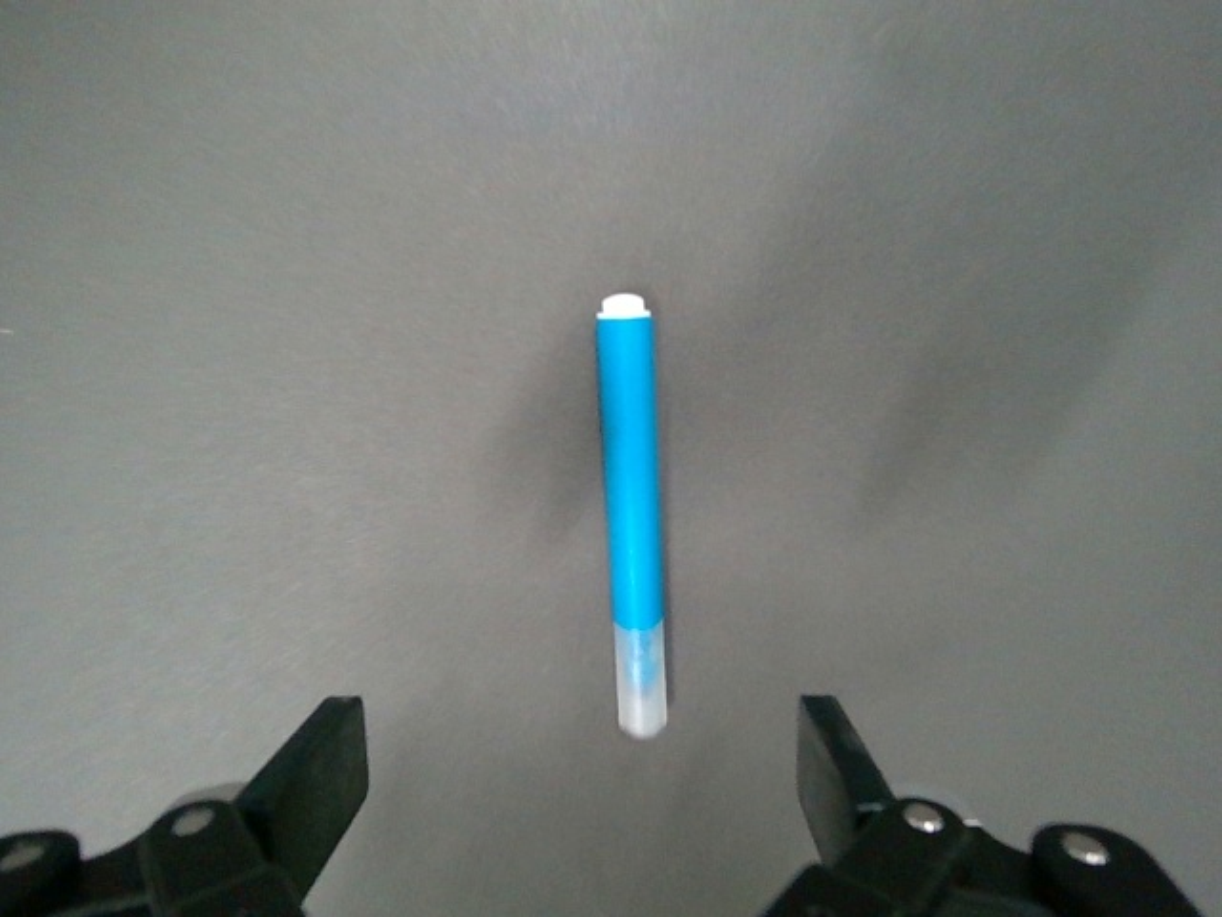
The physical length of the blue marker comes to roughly 14.0 centimetres.
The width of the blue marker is 1.6 centimetres.
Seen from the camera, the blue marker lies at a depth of 21.5 centimetres.
